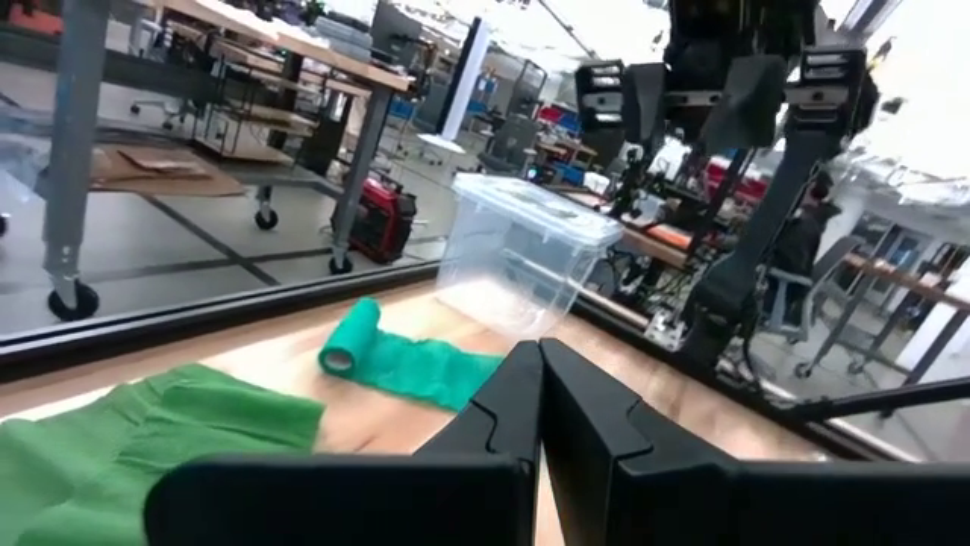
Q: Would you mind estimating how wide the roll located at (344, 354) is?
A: 1.4 in
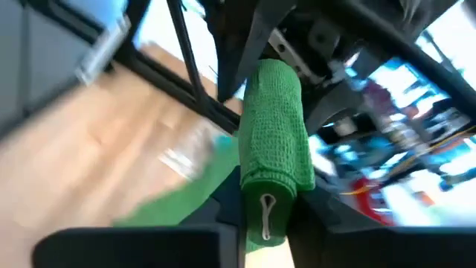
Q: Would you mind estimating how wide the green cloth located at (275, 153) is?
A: 1.0 in
